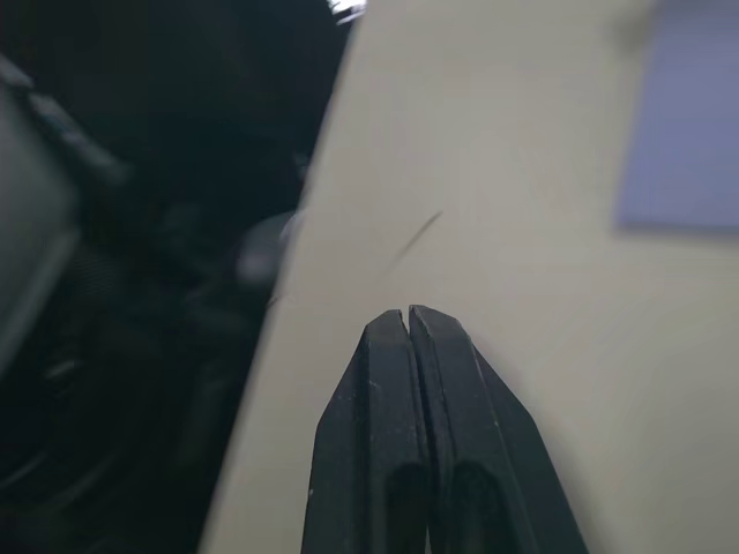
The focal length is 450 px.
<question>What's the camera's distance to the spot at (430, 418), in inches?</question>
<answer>2.5</answer>
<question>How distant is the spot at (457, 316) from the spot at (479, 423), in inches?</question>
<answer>1.6</answer>
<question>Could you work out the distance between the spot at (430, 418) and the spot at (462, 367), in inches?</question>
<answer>0.4</answer>
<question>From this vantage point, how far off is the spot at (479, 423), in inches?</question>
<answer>2.5</answer>
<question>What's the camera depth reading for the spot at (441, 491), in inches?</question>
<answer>2.3</answer>
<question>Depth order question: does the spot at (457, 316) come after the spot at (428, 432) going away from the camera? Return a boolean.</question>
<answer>True</answer>
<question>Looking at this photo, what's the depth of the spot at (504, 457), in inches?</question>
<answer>2.4</answer>
